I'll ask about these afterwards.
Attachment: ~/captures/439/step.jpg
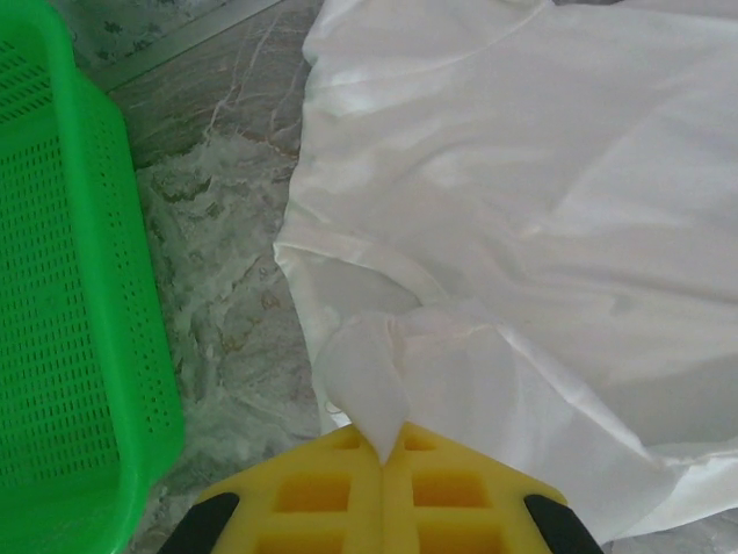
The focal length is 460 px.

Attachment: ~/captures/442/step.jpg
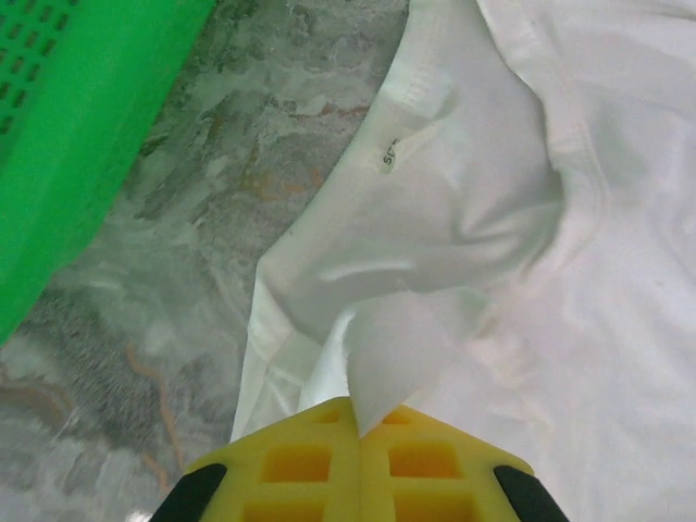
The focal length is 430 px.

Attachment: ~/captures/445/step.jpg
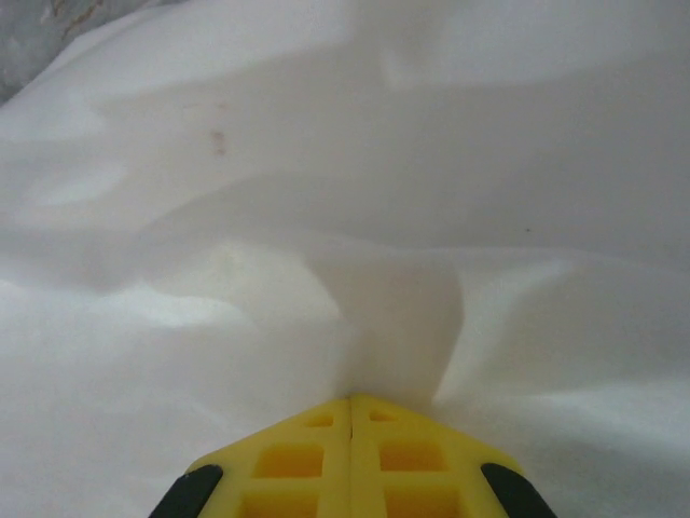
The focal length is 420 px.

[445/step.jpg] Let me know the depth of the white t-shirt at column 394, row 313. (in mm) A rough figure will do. 92
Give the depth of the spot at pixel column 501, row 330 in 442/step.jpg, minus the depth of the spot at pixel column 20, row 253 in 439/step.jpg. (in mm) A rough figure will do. -196
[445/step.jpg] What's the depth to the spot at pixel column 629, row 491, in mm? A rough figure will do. 73
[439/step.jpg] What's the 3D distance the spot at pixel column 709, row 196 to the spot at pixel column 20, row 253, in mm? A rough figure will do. 520
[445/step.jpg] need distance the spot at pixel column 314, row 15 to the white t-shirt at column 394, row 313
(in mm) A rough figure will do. 69
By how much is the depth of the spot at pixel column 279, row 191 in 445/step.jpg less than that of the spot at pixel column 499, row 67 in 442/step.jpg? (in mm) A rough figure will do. 90
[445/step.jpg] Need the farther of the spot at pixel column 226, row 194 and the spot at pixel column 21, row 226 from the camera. spot at pixel column 21, row 226
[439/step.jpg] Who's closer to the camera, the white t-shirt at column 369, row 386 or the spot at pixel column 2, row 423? white t-shirt at column 369, row 386
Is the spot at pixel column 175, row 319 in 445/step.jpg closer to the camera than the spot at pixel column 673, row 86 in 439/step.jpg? Yep
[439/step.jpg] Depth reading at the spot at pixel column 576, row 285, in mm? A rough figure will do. 291
